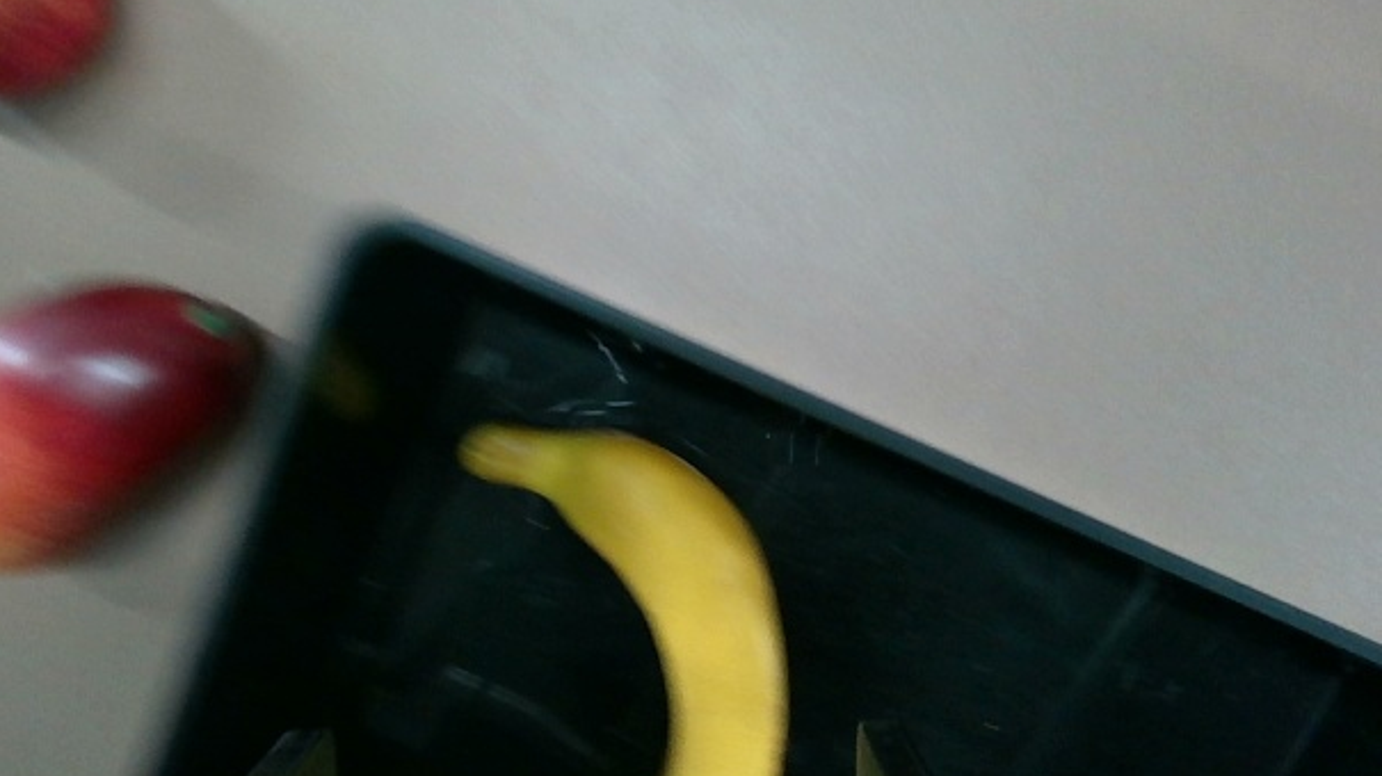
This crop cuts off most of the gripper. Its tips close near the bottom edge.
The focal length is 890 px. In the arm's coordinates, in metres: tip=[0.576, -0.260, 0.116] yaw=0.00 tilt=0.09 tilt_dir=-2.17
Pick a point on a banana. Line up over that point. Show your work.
Banana: at (697, 653)
Going straight down, the gripper lands at: (638, 579)
Offset right in the picture ≈ 0.016 m
Offset up in the picture ≈ -0.021 m
Picture right, in the arm's axes = (cos(yaw), sin(yaw)) = (cos(0.00), sin(0.00)) = (1.000, 0.000)
Picture up, in the arm's axes = (-sin(yaw), cos(yaw)) = (0.000, 1.000)
Move = offset right * picture right + offset up * picture up = 0.016 * (1.000, 0.000) + (-0.021) * (0.000, 1.000) = (0.016, -0.021) m
Goal = tip + move = (0.576, -0.260) + (0.016, -0.021) = (0.592, -0.281) m
Length of the move = sqrt(0.016^2 + (-0.021)^2) = 0.026 m
Already lined up (within 0.02 m)? 0.026 >= 0.02, so no
